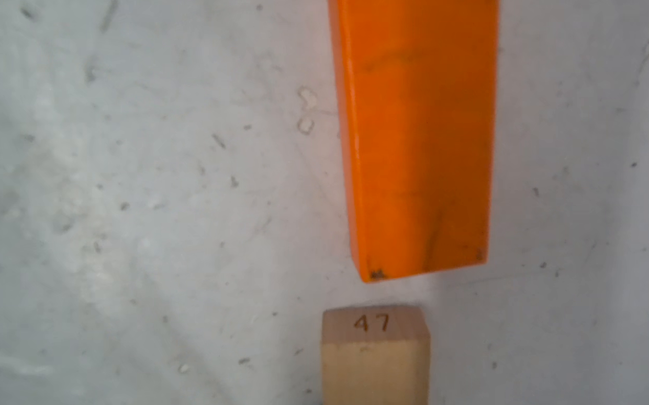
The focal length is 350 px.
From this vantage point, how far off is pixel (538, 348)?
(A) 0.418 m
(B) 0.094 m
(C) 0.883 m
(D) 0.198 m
B
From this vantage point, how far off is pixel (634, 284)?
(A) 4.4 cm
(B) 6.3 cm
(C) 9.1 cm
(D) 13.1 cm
C
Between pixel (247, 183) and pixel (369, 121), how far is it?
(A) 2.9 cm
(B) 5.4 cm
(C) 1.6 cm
A
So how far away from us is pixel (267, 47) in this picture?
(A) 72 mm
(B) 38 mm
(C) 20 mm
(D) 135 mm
A
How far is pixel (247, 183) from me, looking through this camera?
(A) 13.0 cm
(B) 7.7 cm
B
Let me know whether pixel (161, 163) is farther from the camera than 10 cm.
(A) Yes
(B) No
B
